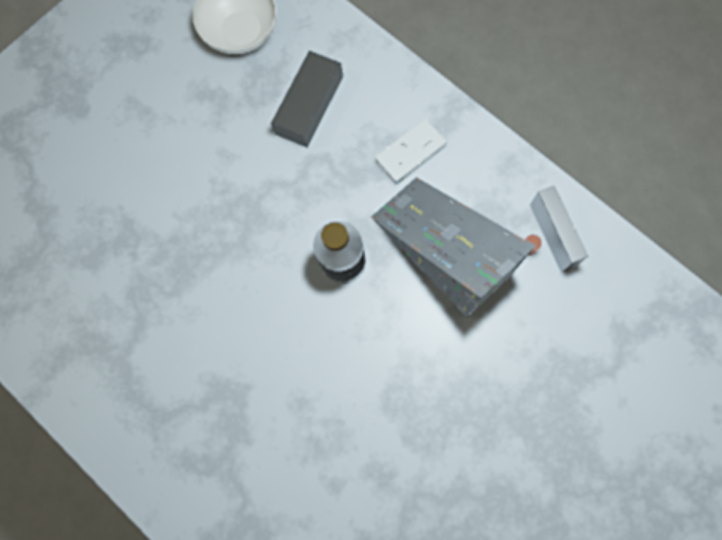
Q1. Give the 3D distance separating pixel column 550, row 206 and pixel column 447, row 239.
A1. Approximately 139 millimetres.

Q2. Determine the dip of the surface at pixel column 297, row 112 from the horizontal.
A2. Approximately 0°.

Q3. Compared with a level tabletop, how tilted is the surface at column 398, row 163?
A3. Approximately 1°.

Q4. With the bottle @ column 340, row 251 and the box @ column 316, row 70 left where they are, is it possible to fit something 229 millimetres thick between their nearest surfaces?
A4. No.

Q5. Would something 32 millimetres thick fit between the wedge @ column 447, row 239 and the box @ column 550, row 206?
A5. Yes.

